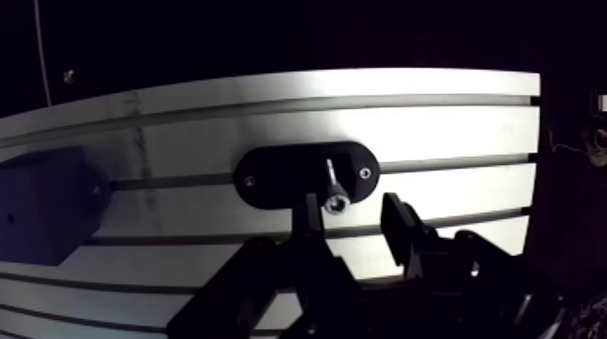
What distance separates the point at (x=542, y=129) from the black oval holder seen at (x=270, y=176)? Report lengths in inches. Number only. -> 9.4
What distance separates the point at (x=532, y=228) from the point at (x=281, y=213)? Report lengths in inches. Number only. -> 9.5
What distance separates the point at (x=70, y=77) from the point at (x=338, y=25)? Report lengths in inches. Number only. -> 8.5
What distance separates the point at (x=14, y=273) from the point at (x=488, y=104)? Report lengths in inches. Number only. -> 19.8
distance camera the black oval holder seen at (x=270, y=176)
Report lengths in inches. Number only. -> 9.6
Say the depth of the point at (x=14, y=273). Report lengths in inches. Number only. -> 11.4
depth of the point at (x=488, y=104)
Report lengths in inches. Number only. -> 9.6
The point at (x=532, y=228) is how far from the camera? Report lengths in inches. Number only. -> 10.7
